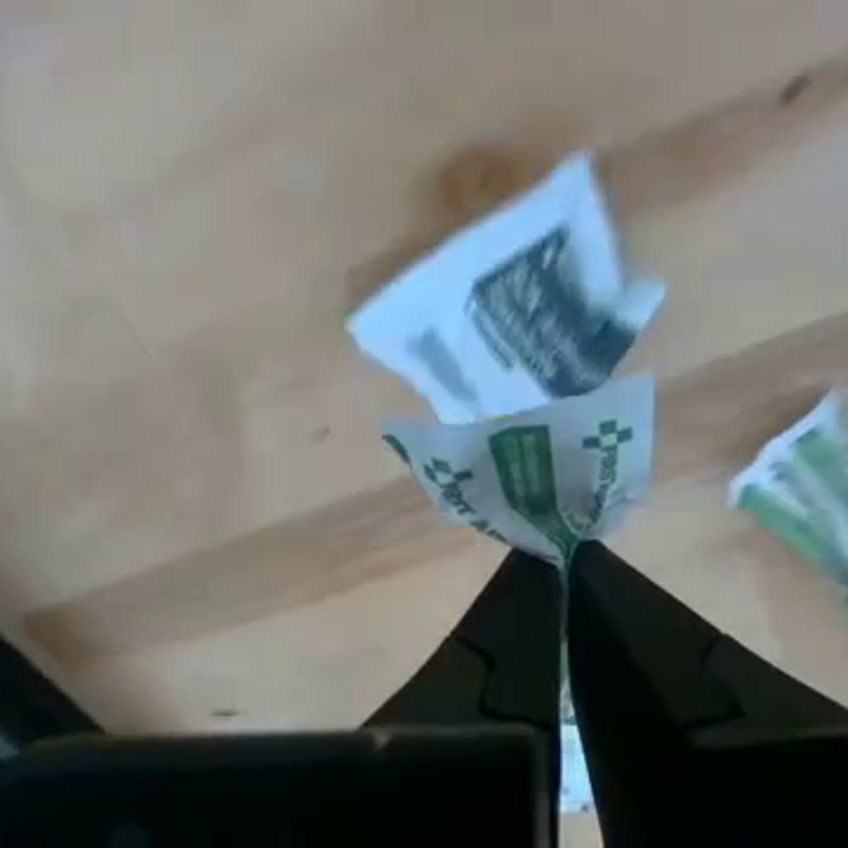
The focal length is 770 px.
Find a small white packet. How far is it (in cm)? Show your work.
Position in the image: (505, 326)
Opposite edges: (415, 387), (617, 248)
Size in pixels = sqrt((617 - 415)^2 + (387 - 248)^2) = 245 px
Actual size ≈ 4.8 cm
Distance = focal length * actual size / size in pixels = 770 * 4.8 / 245 = 15.1 cm
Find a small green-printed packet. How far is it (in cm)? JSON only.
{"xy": [802, 491], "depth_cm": 17.0}
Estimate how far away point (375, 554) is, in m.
0.179
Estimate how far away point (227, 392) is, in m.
0.155
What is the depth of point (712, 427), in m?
0.161
